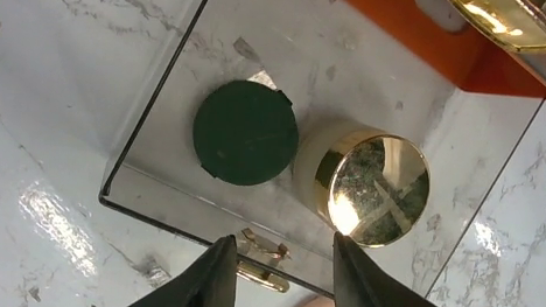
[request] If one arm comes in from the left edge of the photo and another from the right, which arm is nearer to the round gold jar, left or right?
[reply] right
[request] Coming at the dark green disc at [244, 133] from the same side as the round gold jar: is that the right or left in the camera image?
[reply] right
